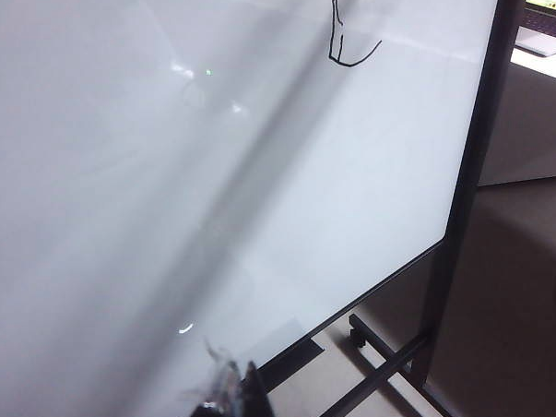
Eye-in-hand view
Input: What depth does the camera see the point at x=293, y=311 at (m)?
Output: 0.577 meters
Input: the depth at the point at x=128, y=18 (m)?
Output: 0.274 meters
Input: is the point at x=476, y=279 further away than 1 meter from cam
Output: Yes
Input: Which has more distance from the camera: the point at x=327, y=108 or the point at x=479, y=173?
Output: The point at x=479, y=173
Input: the point at x=43, y=100 further than 0.2 meters from cam
Output: Yes
Input: Distance of the point at x=340, y=147 from the lens (m)?
Output: 0.462 meters
